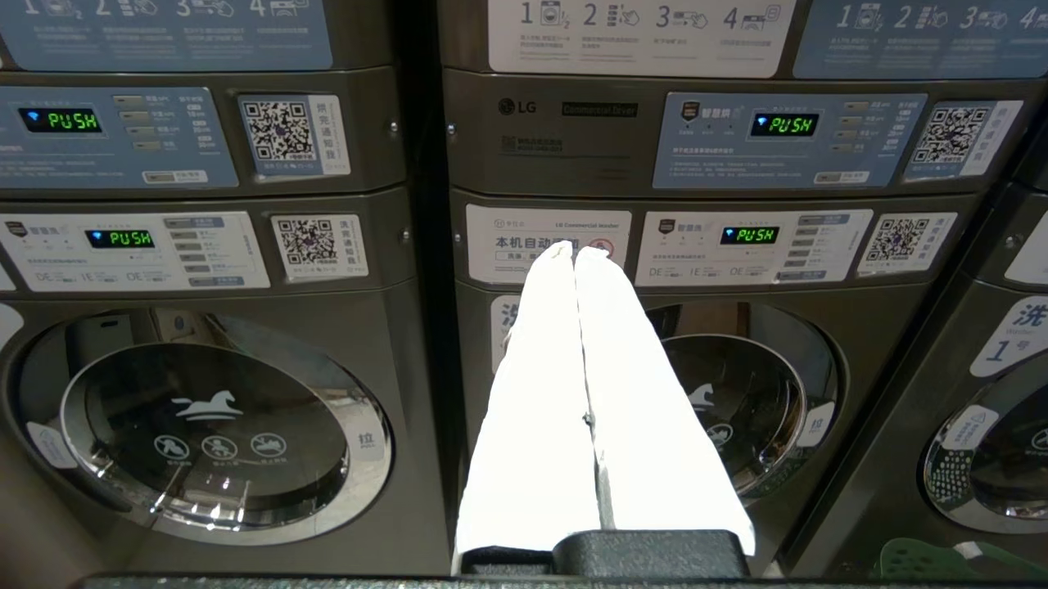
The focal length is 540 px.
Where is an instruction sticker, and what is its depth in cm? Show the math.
Position in the image: (682, 38)
Opposite edges: (489, 39), (784, 39)
Size in pixels = 784 − 489 = 295 px
Real size ≈ 28.3 cm
Depth = focal length × real size ÷ size in pixels = 540 × 28.3 ÷ 295 = 51.8 cm
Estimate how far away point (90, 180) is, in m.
0.56
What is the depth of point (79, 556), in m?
1.02
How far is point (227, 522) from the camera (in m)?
0.95
